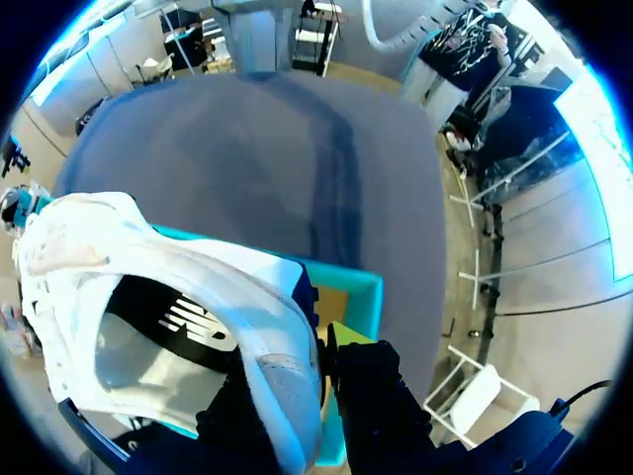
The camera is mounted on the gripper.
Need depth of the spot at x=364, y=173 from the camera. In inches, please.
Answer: The camera is 18.0 in from the spot at x=364, y=173.
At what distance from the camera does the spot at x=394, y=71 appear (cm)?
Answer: I'd estimate 169.0 cm.
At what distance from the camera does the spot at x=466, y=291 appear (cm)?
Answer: The depth is 123.2 cm.
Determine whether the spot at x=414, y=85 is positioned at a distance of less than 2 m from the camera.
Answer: Yep
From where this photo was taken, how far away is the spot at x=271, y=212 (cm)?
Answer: About 41.0 cm from the camera.
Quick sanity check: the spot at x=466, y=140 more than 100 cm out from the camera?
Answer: Yep
